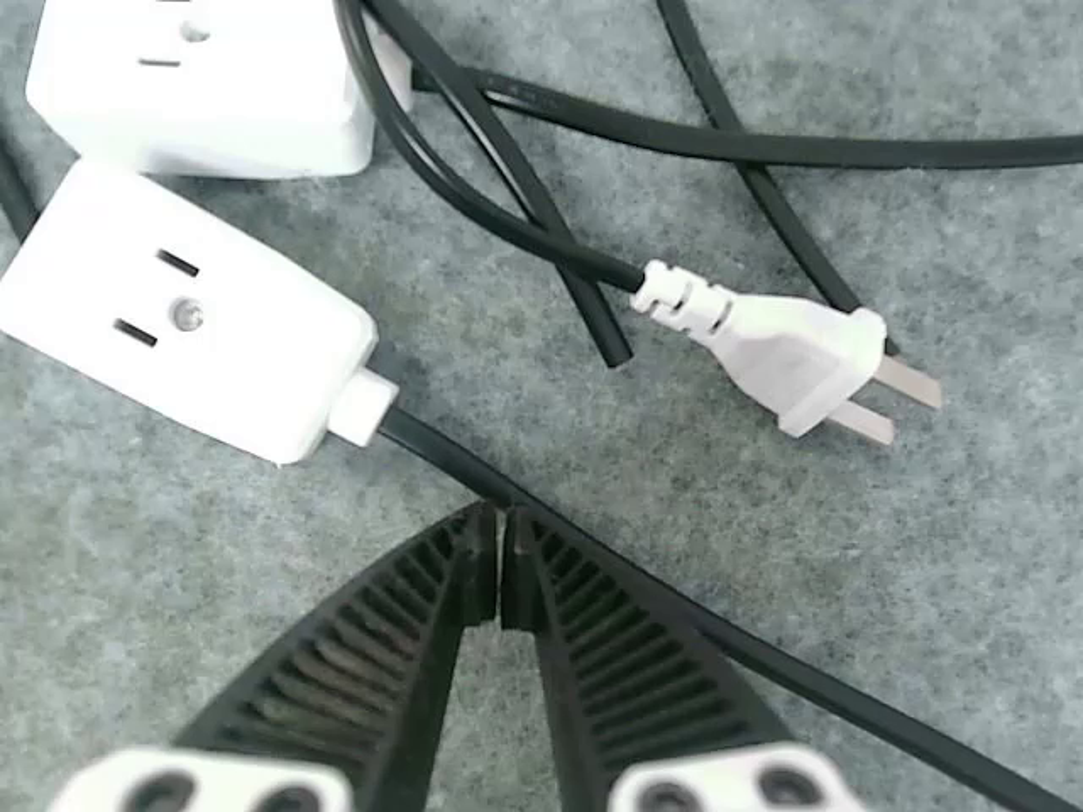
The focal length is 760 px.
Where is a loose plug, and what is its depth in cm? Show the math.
Position in the image: (796, 362)
Edges: (771, 411), (797, 299)
Apparent span = √((797 - 771)² + (411 - 299)²) = 115 px
Actual span ≈ 2.0 cm
Distance from the camera = focal length × actual span / apparent span = 760 × 2.0 / 115 = 13.2 cm
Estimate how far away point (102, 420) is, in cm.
13.3
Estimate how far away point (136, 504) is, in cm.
13.2
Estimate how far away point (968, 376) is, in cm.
14.5
